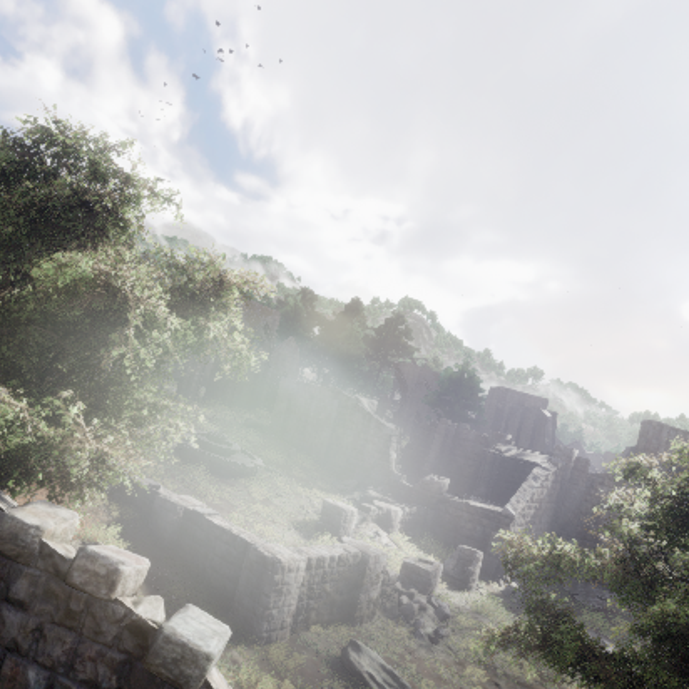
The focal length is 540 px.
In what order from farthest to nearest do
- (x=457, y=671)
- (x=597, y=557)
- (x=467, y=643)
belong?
1. (x=467, y=643)
2. (x=457, y=671)
3. (x=597, y=557)

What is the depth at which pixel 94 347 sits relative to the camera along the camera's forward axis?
987 centimetres

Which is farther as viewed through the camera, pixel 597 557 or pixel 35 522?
pixel 597 557

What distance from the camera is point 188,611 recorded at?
651 centimetres

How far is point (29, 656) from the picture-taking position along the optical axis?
6049 mm

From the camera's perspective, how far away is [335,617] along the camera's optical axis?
59.0 feet

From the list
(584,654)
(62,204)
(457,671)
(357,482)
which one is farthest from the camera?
(357,482)

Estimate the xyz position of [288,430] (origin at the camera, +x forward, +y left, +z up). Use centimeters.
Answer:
(4272, 458, -700)

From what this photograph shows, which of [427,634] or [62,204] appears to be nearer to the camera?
[62,204]

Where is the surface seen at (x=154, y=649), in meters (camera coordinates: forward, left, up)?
(5.84, 2.12, -3.41)

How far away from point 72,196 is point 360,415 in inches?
1250

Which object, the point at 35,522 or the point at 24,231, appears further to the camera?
the point at 24,231

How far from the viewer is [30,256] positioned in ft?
31.9

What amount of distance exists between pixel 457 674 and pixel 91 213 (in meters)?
17.9

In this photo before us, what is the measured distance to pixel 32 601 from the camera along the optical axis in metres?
6.16

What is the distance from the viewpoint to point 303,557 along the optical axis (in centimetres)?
1617

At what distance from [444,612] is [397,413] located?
42766mm

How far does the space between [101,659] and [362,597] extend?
14100 mm

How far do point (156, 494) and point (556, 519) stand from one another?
97.7 ft

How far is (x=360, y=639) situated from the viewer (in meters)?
17.9

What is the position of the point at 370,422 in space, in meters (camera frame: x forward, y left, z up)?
(38.54, -1.78, -5.68)

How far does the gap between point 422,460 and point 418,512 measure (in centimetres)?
1284

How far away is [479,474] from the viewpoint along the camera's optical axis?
42438mm
